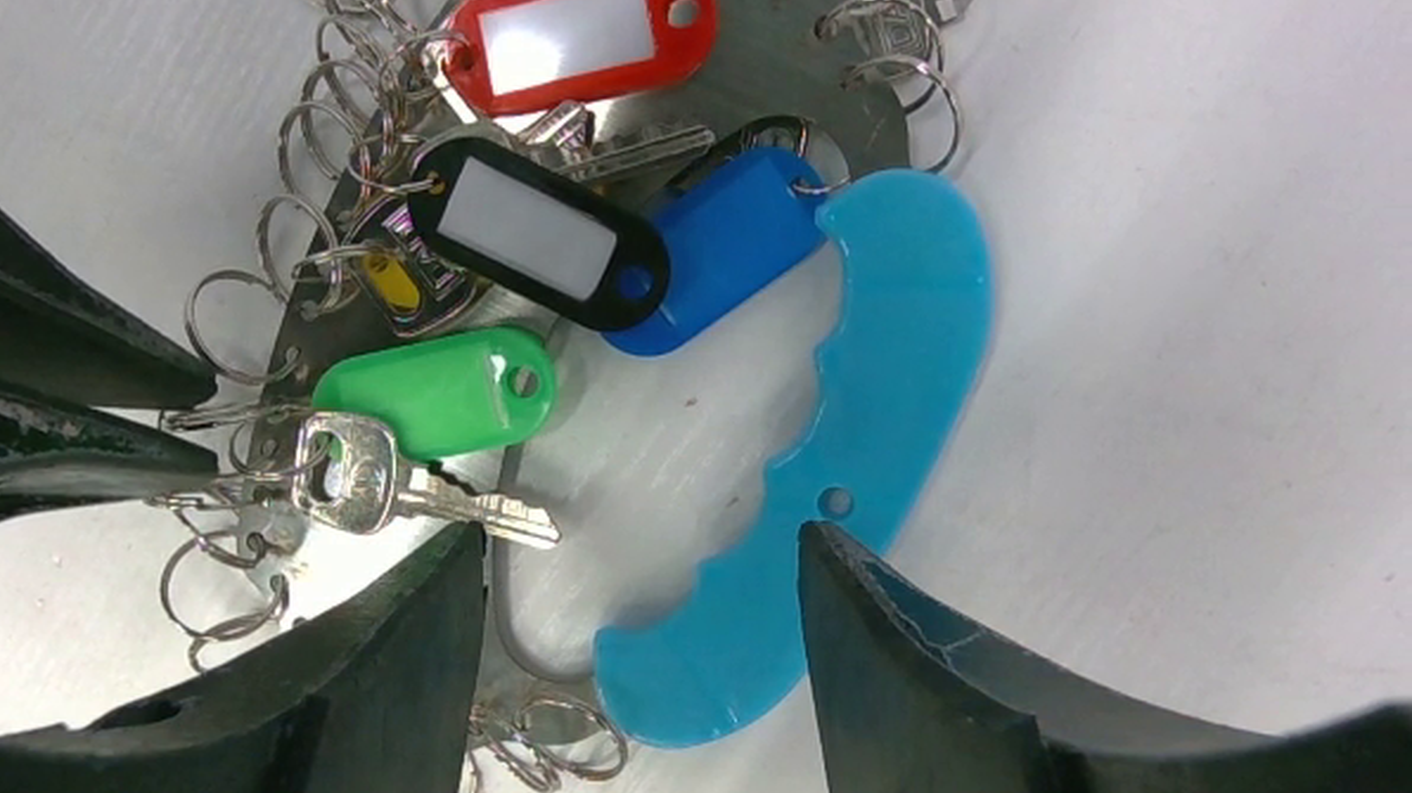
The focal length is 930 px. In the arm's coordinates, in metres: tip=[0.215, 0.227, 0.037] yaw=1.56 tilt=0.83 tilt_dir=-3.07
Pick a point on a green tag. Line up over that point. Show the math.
Green tag: at (460, 394)
Going straight down, the gripper lands at: (658, 511)
Gap right in the picture ≈ -0.035 m
Gap up in the picture ≈ 0.024 m
Picture right, in the arm's axes = (cos(yaw), sin(yaw)) = (cos(1.56), sin(1.56)) = (0.011, 1.000)
Picture up, in the arm's axes = (-sin(yaw), cos(yaw)) = (-1.000, 0.011)
Move = gap right × picture right + gap up × picture up = -0.035 × (0.011, 1.000) + 0.024 × (-1.000, 0.011) = (-0.024, -0.035) m
New position = tip + move = (0.215, 0.227) + (-0.024, -0.035) = (0.191, 0.192) m
Distance to move = √((-0.024)² + (-0.035)²) = 0.042 m
Lined up already (within 0.02 m)? 0.042 ≥ 0.02, so no
